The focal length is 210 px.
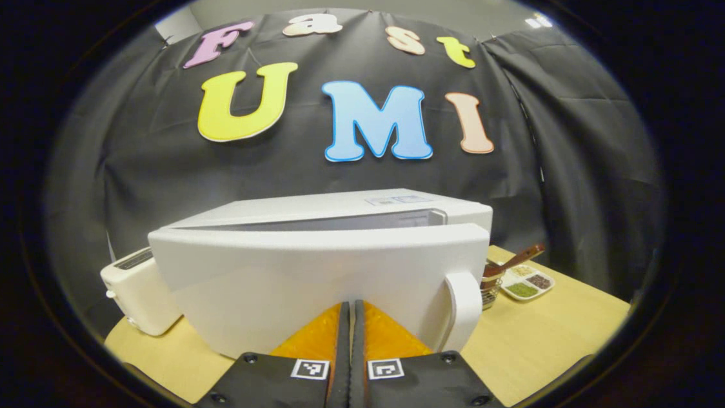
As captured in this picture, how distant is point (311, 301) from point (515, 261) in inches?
14.37

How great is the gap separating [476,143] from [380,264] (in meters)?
0.816

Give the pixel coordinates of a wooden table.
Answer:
(541, 341)

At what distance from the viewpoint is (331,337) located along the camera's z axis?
0.097 meters

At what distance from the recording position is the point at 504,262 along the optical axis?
0.546m

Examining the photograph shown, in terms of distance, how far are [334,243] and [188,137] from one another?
2.270 ft

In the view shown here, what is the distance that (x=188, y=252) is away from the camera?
0.426ft

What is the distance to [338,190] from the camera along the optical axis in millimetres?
601

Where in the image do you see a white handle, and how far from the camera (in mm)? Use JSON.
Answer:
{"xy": [463, 308], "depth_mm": 125}

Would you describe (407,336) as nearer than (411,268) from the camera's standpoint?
Yes

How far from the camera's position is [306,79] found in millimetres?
562

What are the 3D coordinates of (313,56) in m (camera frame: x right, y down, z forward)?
(-0.174, -0.624, 0.563)

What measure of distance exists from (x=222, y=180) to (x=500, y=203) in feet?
3.413

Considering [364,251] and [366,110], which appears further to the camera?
[366,110]

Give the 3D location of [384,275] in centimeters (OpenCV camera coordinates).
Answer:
(1.7, 6.1, 14.6)

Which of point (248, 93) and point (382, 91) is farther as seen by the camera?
point (382, 91)

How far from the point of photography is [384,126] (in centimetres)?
62.9

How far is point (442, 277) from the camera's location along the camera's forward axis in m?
0.150

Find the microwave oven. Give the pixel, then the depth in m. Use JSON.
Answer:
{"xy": [328, 257], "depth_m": 0.141}

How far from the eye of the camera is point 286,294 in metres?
0.141
